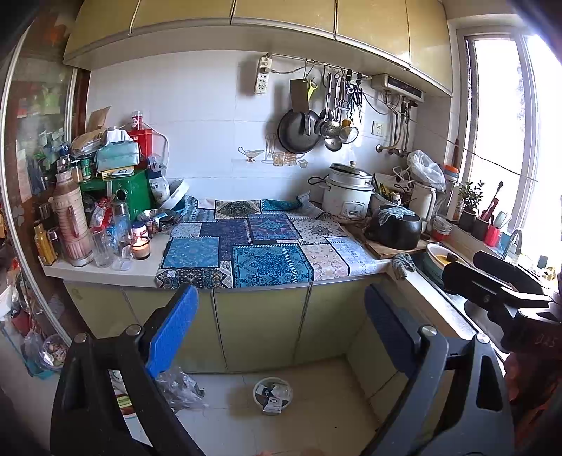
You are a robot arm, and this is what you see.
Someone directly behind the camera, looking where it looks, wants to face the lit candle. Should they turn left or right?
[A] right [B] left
B
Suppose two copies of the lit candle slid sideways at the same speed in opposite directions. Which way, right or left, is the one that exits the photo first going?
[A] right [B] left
B
